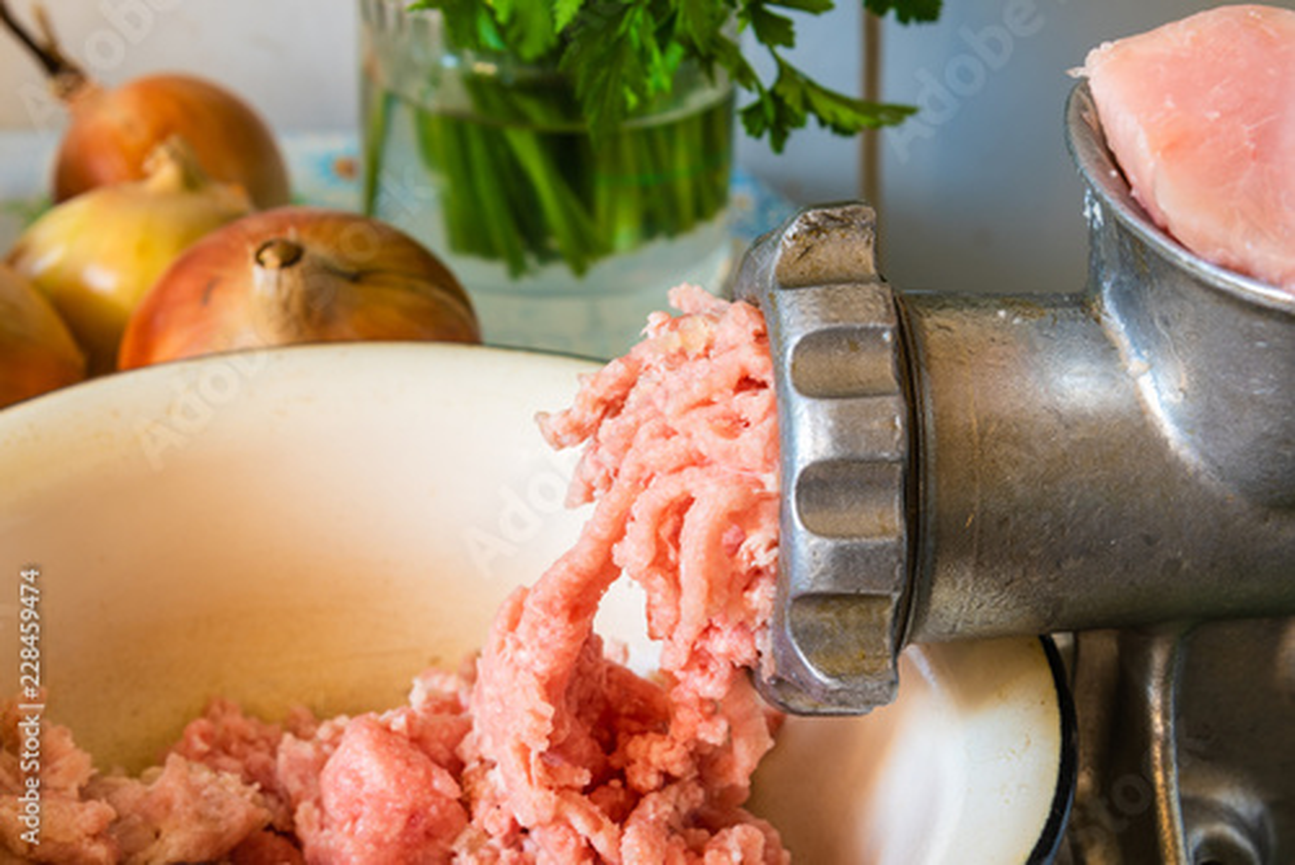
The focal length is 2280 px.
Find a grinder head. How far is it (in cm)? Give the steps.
Location: (835, 462)
Opposite edges: (824, 208), (845, 710)
Apparent size = √((845 − 824)² + (710 − 208)²) = 502 px
Physical size ≈ 7.5 cm
Distance from the camera = focal length × physical size ÷ apparent size = 2280 × 7.5 ÷ 502 = 34.1 cm
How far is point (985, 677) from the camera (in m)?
0.375
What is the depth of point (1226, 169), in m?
0.333
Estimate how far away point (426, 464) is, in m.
0.438
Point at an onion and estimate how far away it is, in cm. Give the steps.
Location: (299, 288)
Opposite edges: (138, 306), (454, 278)
Apparent size = √((454 − 138)² + (306 − 278)²) = 317 px
Physical size ≈ 7.2 cm
Distance from the camera = focal length × physical size ÷ apparent size = 2280 × 7.2 ÷ 317 = 51.8 cm
